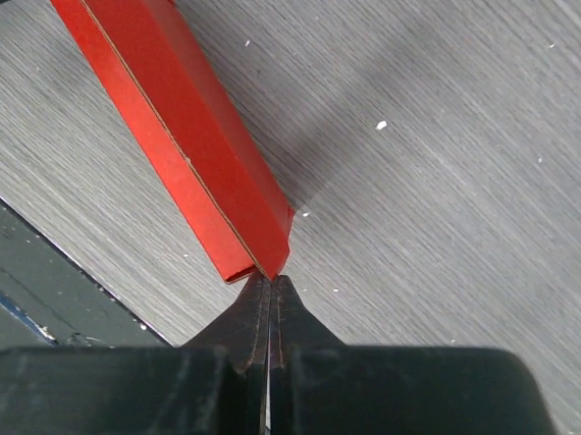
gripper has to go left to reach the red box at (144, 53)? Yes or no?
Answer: Yes
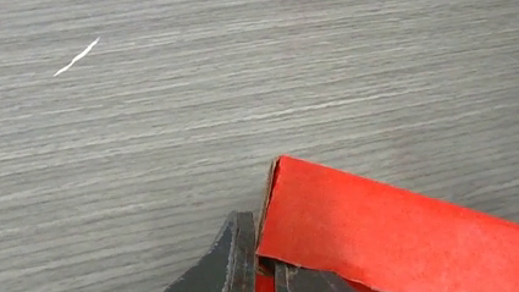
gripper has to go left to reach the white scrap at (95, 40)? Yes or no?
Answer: Yes
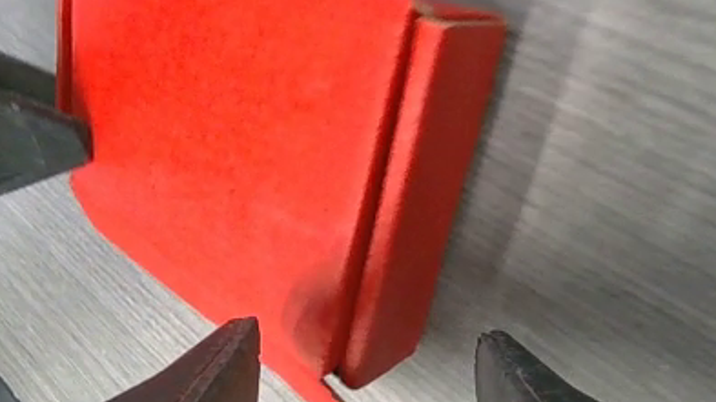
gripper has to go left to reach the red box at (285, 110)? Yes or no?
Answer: Yes
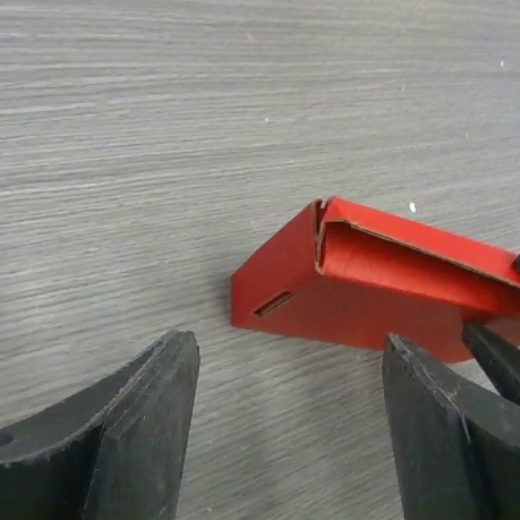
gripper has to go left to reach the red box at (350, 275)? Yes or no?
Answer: No
